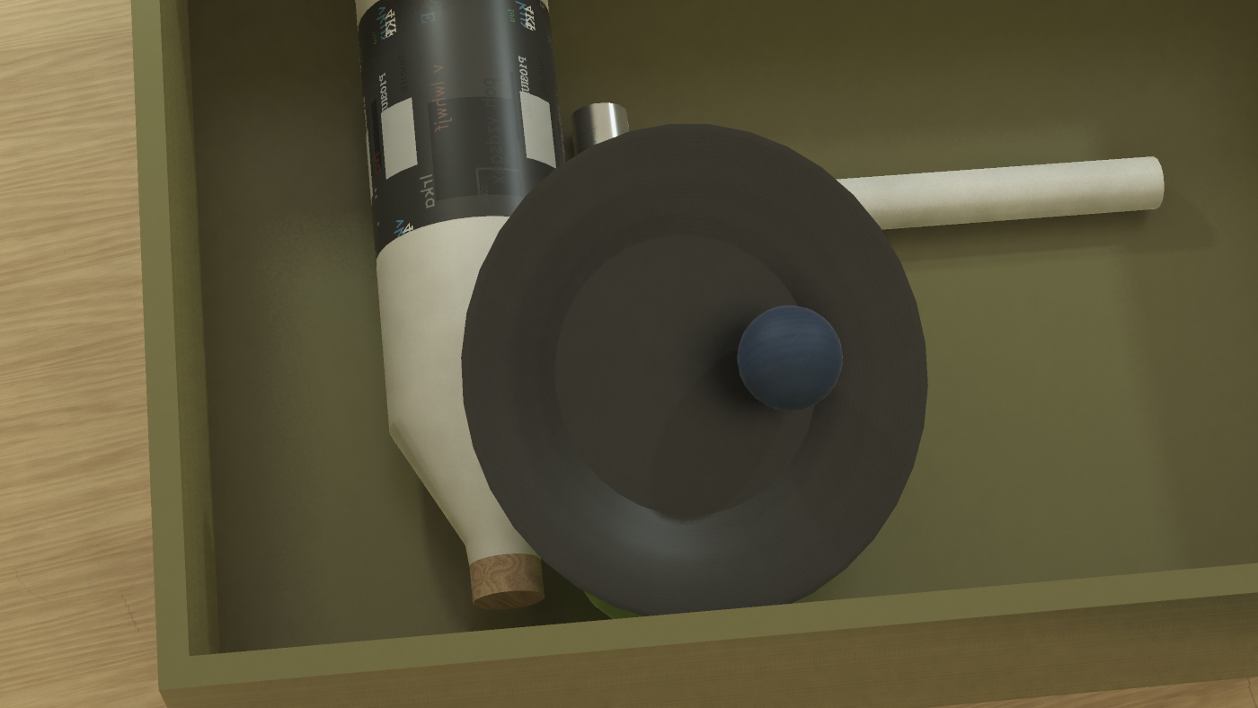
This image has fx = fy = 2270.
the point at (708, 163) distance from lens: 36.5 inches
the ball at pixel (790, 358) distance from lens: 35.5 inches
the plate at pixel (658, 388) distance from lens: 36.4 inches
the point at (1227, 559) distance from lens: 40.5 inches
